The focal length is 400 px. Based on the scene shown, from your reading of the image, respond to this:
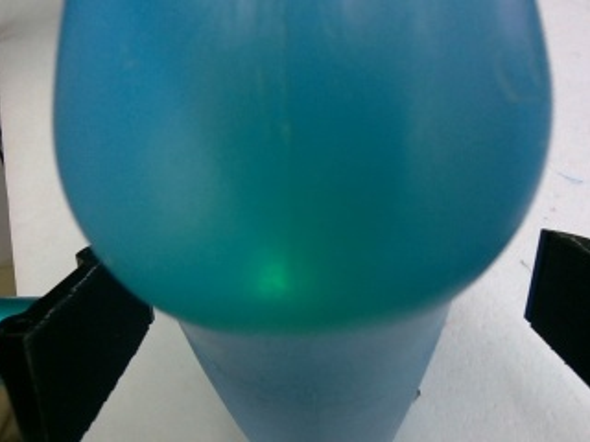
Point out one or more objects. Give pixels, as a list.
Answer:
- bottle [301, 166]

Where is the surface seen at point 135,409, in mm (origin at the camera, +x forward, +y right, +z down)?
(170, -68, 81)

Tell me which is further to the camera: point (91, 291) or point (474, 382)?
point (474, 382)

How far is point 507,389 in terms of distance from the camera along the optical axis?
16.6 centimetres

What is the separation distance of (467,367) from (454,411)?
0.02m

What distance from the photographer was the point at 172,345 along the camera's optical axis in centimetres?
18.7

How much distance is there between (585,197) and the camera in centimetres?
22.4

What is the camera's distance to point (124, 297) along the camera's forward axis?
8.8cm

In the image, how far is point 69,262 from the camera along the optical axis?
21.9 centimetres

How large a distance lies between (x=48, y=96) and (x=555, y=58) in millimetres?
398

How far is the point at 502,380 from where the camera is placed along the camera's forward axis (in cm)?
16.9

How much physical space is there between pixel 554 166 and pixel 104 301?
255 mm

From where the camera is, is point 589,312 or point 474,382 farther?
point 474,382

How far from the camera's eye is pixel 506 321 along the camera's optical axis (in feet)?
0.60

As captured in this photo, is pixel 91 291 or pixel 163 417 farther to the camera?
pixel 163 417

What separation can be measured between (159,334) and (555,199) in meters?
0.22

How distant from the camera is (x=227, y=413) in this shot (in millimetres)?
167

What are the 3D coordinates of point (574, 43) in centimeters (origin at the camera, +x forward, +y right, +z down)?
(31.5, 22.1, -14.1)
